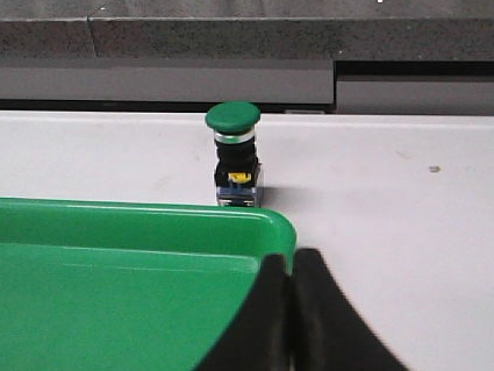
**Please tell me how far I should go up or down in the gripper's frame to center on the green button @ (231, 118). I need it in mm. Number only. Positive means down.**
53

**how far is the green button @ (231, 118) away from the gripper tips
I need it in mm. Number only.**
281

